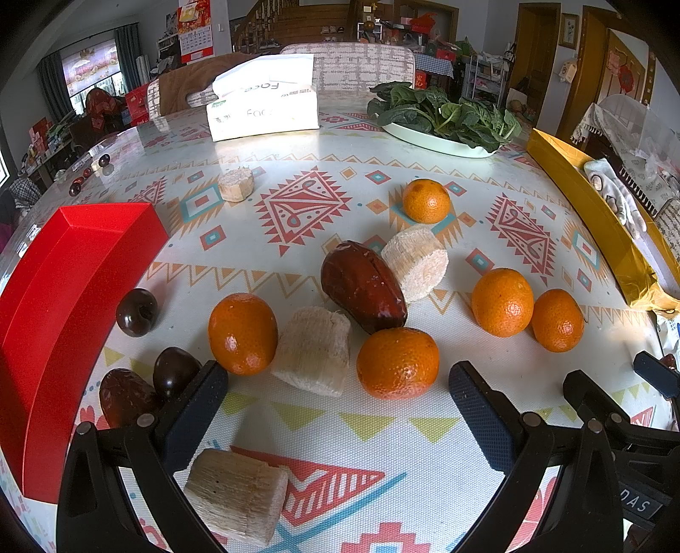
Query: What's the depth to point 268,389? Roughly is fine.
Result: About 11 cm.
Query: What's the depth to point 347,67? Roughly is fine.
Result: About 55 cm.
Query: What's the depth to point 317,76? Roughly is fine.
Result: About 56 cm.
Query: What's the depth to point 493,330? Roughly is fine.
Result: About 11 cm.
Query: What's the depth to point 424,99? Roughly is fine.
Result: About 23 cm.
